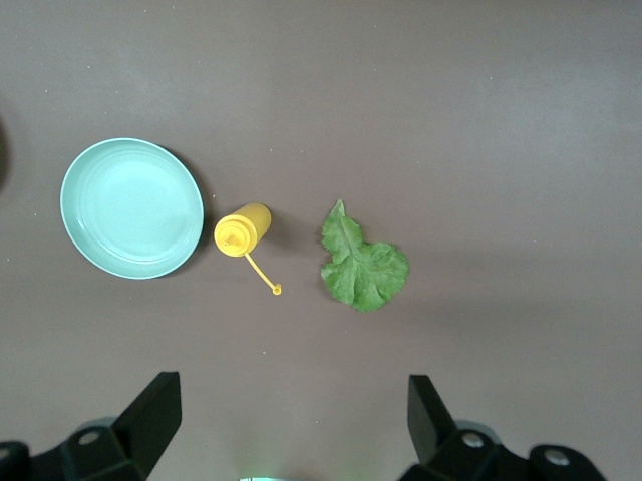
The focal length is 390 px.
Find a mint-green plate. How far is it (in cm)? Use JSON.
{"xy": [130, 199], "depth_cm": 55.5}
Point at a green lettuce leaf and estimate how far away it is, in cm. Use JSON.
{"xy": [364, 275], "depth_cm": 57.6}
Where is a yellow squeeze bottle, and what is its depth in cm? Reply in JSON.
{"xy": [239, 230], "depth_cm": 41.5}
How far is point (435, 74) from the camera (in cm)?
52.3
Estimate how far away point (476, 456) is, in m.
0.098
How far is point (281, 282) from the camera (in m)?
0.588
